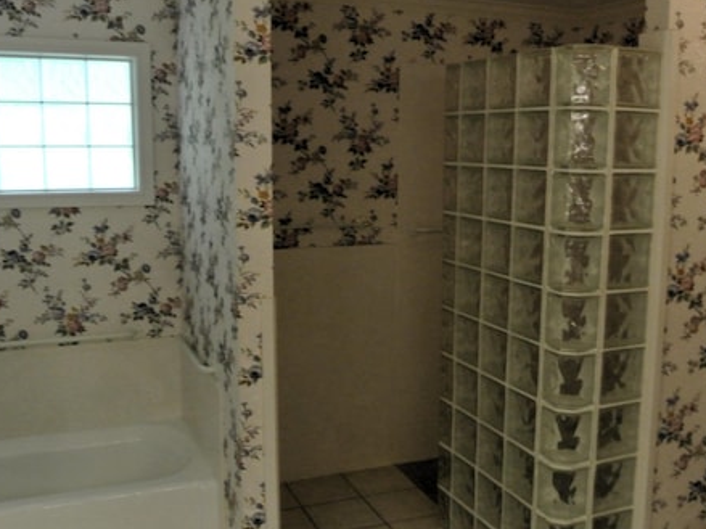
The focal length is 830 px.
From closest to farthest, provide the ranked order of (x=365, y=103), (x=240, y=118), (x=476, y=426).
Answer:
(x=240, y=118) → (x=476, y=426) → (x=365, y=103)

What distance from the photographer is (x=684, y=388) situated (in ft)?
8.91

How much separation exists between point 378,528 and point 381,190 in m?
1.49

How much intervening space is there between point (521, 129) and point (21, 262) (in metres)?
2.01

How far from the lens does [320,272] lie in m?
3.79

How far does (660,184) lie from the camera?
2.56 meters

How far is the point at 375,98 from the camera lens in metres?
3.76

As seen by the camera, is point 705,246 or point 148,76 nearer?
point 705,246

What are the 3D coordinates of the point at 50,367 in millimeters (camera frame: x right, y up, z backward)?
(-1214, -416, -3435)

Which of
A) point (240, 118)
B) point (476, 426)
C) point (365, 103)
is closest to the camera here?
point (240, 118)

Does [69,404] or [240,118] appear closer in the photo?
[240,118]

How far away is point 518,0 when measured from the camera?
3772mm

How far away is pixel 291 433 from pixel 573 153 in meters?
1.99

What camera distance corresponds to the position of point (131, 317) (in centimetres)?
352

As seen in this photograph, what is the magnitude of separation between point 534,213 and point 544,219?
7cm

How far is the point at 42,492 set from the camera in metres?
3.37

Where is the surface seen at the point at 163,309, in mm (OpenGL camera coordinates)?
(-794, -190, -3549)

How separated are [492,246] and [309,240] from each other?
3.55 ft

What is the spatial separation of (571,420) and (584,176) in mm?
781

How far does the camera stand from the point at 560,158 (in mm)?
2525

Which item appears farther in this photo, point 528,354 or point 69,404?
point 69,404

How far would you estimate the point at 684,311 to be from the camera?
267 cm

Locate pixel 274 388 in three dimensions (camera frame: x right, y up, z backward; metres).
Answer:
(-0.25, -0.40, -2.69)
